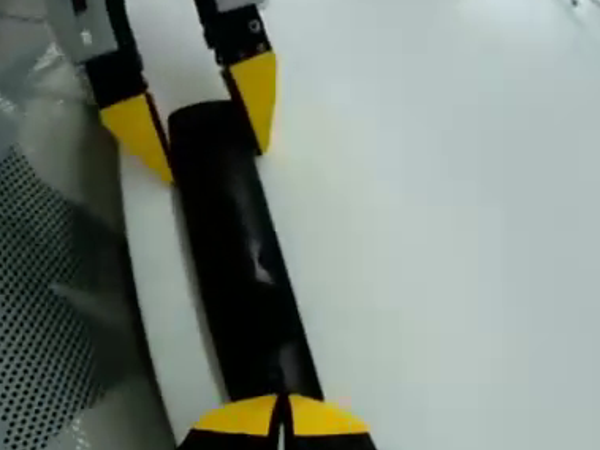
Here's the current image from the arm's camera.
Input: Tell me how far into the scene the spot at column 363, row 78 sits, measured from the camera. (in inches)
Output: The spot at column 363, row 78 sits about 7.1 inches away.
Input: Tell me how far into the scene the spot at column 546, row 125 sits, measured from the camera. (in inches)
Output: The spot at column 546, row 125 sits about 7.6 inches away.
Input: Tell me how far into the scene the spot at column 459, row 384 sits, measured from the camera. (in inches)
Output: The spot at column 459, row 384 sits about 5.3 inches away.
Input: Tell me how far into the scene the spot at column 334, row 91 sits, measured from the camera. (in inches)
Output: The spot at column 334, row 91 sits about 6.8 inches away.
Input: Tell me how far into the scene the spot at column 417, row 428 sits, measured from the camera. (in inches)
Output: The spot at column 417, row 428 sits about 5.0 inches away.
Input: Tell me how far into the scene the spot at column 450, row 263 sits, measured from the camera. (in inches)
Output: The spot at column 450, row 263 sits about 6.0 inches away.
